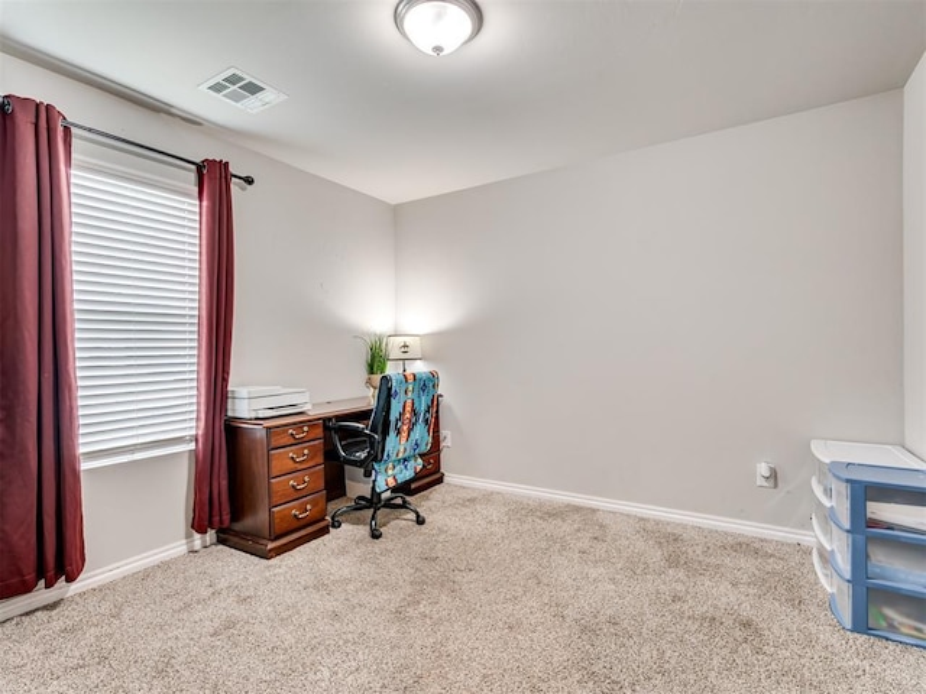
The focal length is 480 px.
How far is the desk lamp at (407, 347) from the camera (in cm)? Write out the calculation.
Opposite edges: (387, 347), (422, 347)
Actual span ≈ 28.4 cm
Span in the image = 422 - 387 = 35 px
Depth = focal length × actual span / span in the image = 480 × 28.4 / 35 = 389.5 cm
